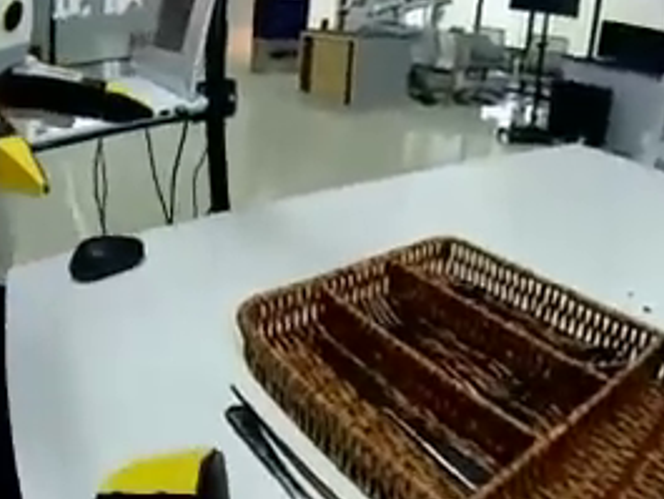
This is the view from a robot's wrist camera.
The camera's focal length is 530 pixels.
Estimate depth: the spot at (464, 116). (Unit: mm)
5382

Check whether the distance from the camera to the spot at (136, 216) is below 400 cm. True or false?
true

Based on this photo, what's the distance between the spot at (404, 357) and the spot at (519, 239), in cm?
35.0

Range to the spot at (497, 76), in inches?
221.7

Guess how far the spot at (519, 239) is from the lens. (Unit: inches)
26.2

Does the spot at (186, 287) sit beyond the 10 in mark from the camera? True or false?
true

